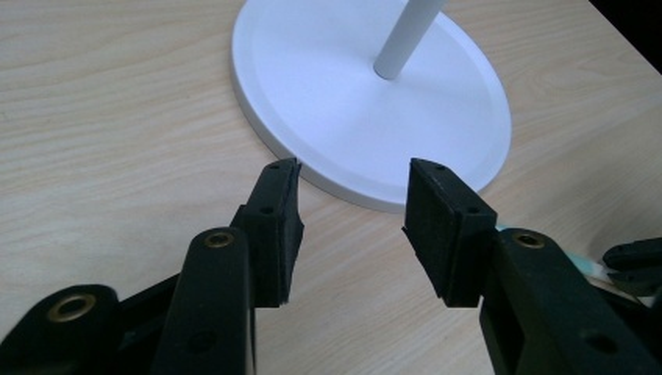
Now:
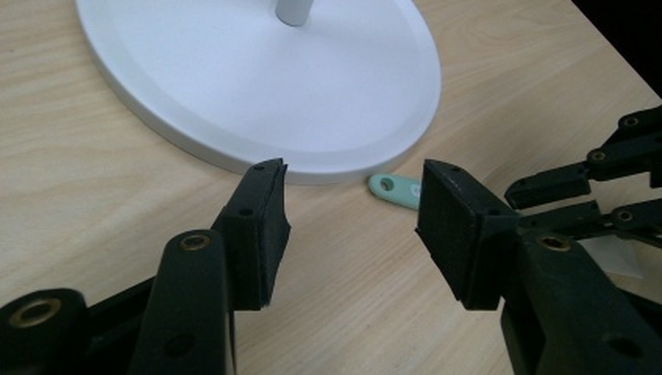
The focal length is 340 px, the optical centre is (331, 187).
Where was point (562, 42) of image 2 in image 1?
[628, 93]
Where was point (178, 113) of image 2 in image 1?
[304, 149]
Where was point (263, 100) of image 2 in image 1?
[365, 141]
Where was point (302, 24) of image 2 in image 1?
[393, 77]
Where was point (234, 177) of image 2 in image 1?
[342, 203]
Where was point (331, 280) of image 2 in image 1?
[416, 295]
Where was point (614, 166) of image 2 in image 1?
moved
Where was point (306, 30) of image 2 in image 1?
[397, 82]
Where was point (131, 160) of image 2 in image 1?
hidden
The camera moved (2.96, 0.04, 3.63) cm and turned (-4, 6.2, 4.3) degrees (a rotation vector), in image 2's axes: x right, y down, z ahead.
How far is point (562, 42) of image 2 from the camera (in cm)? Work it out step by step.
Match in image 1: (628, 93)
Lens distortion: small
With the camera's turn undone = (628, 93) rotated by (4, -6.2, -4.3) degrees = (566, 56)
Disparity in y = 56 − 42 = 14 px
Pixels from centre = 56 − 187 = -131 px
Depth = (focal length × move down − pixels from centre × move ahead) ÷ disparity = (340 × 0.04 − (-131) × 3.63) ÷ 14 = (13.6 − (-475.53)) ÷ 14 = 489.13 ÷ 14 = 34.9 cm
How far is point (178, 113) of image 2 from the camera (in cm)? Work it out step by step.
Match in image 1: (304, 149)
Lens distortion: small
With the camera's turn undone = (304, 149) rotated by (4, -6.2, -4.3) degrees = (262, 128)
Disparity in x = 262 − 178 = 84 px
Pixels from centre = 262 − 331 = -69 px
Depth = (focal length × move right − pixels from centre × move ahead) ÷ disparity = (340 × 2.96 − (-69) × 3.63) ÷ 84 = (1006.4 − (-250.47)) ÷ 84 = 1256.87 ÷ 84 = 15.0 cm
